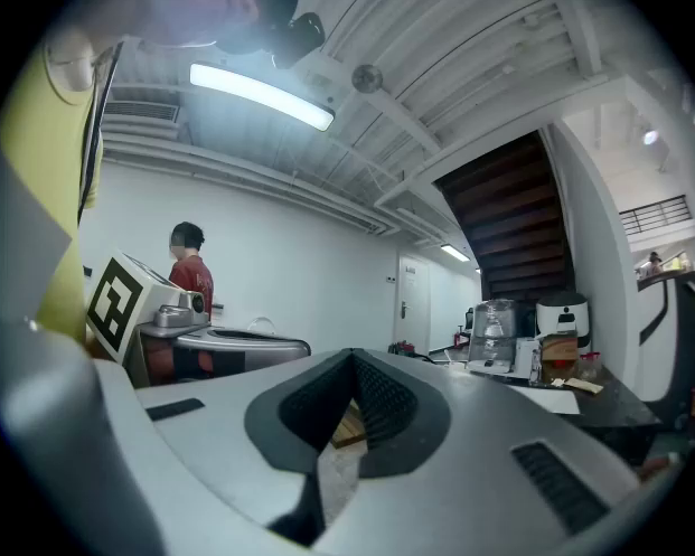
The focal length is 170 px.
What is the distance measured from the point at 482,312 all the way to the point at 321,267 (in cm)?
217.7

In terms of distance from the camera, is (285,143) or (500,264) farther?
(500,264)

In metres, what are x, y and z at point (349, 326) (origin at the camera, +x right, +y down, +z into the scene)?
(0.032, 0.729, 2.506)

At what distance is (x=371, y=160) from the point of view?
5.152ft

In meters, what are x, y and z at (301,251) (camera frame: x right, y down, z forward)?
(-0.634, -0.368, 2.267)

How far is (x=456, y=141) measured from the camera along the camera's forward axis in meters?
1.086

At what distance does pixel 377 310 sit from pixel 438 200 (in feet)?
6.348

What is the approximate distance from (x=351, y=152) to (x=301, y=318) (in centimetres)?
204.7

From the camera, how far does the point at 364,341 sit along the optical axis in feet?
8.551

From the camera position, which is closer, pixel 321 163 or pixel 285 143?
pixel 285 143

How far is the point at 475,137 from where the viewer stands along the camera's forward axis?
0.973 meters

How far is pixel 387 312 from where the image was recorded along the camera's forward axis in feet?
9.610

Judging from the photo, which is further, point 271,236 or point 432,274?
point 432,274

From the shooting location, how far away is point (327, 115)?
990 mm

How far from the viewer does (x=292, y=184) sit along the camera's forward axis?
1770 mm

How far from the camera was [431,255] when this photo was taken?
3886 millimetres

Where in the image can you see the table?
[573,395]

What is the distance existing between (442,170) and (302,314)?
7.864 ft
